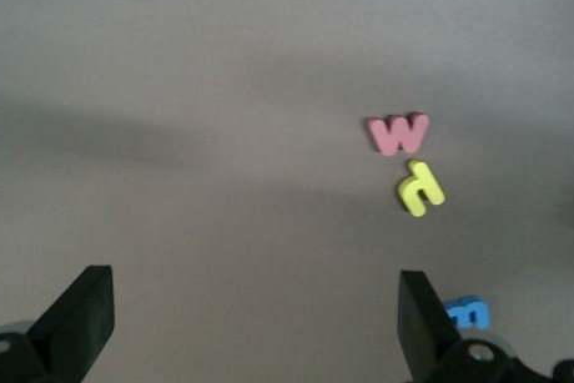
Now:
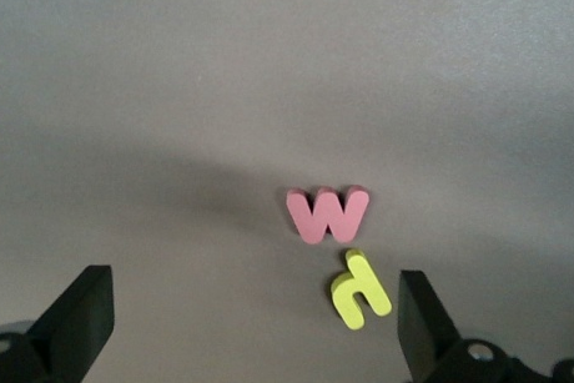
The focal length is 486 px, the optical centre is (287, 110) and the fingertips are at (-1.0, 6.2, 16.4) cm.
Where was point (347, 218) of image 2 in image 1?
[414, 135]
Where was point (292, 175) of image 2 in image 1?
[372, 107]
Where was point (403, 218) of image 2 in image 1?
[453, 133]
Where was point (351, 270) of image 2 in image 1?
[415, 173]
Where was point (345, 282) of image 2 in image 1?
[410, 183]
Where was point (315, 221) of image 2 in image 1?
[391, 138]
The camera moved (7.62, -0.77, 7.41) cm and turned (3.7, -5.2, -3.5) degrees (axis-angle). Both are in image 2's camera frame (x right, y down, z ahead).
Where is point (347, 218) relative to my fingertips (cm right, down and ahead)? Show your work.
Same point in image 1: (414, 135)
Lens distortion: small
Corrected for the turn = (414, 135) rotated by (-3.7, 5.2, 3.5) degrees = (460, 177)
Shift in x = 460 − 347 = 113 px
Pixels from centre = 460 − 287 = 173 px
Depth = (focal length × move right − pixels from centre × move ahead) / shift = (486 × 7.62 − 173 × 7.41) / 113 = (3703.32 − 1281.93) / 113 = 2421.39 / 113 = 21.4 cm
Right of the camera = (x − centre x) × depth / focal length = (347 − 287) × 21.4 / 486 = 2.6 cm
Down from the camera = (y − centre y) × depth / focal length = (218 − 110) × 21.4 / 486 = 4.8 cm
Offset = (right, down, depth) − fingertips = (2.6, 4.8, 21.4) − (-1.0, 6.2, 16.4) = (3.6, -1.4, 5.0) cm
Would closing now pinch that exact spot? no
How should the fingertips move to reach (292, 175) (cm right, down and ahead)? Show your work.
Same point in image 1: (372, 107)
Lens distortion: small
Corrected for the turn = (372, 107) rotated by (-3.7, 5.2, 3.5) degrees = (418, 145)
Shift in x = 418 − 292 = 126 px
Pixels from centre = 418 − 287 = 131 px
Depth = (focal length × move right − pixels from centre × move ahead) / shift = (486 × 7.62 − 131 × 7.41) / 126 = (3703.32 − 970.71) / 126 = 2732.61 / 126 = 21.7 cm
Right of the camera = (x − centre x) × depth / focal length = (292 − 287) × 21.7 / 486 = 0.2 cm
Down from the camera = (y − centre y) × depth / focal length = (175 − 110) × 21.7 / 486 = 2.9 cm
Offset = (right, down, depth) − fingertips = (0.2, 2.9, 21.7) − (-1.0, 6.2, 16.4) = (1.2, -3.3, 5.3) cm
Would closing now pinch that exact spot? no
